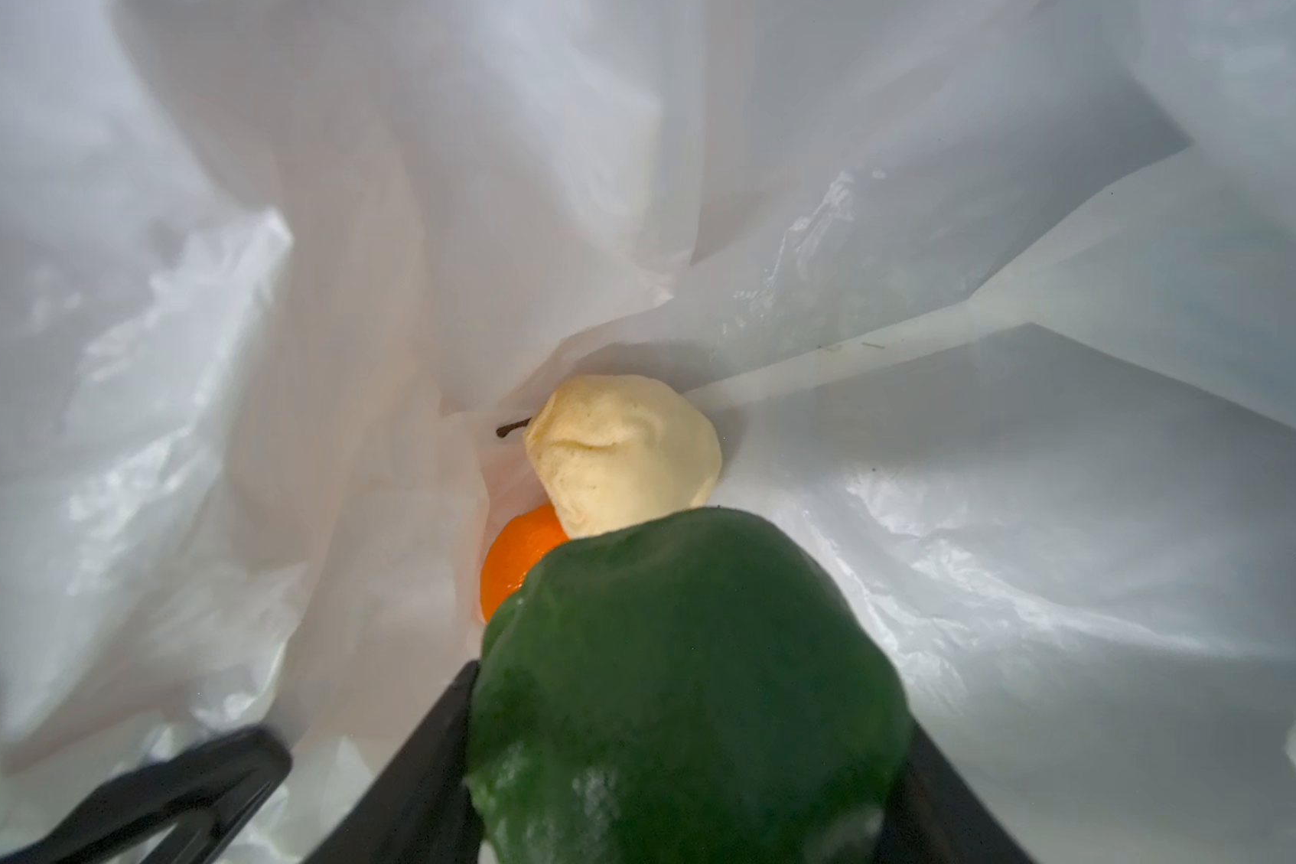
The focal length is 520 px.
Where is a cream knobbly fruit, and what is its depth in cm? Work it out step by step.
Pixel: (623, 451)
Edge pixels: (534, 471), (709, 420)
Size in the image = sqrt((709 - 534)^2 + (471 - 420)^2) = 182 px
Real size ≈ 7.1 cm
Distance from the camera = focal length * real size / size in the image = 520 * 7.1 / 182 = 20.3 cm
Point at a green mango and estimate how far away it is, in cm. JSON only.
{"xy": [683, 685], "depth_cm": 6.8}
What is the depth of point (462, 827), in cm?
7.9
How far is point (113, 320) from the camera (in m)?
0.052
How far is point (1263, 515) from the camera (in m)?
0.148
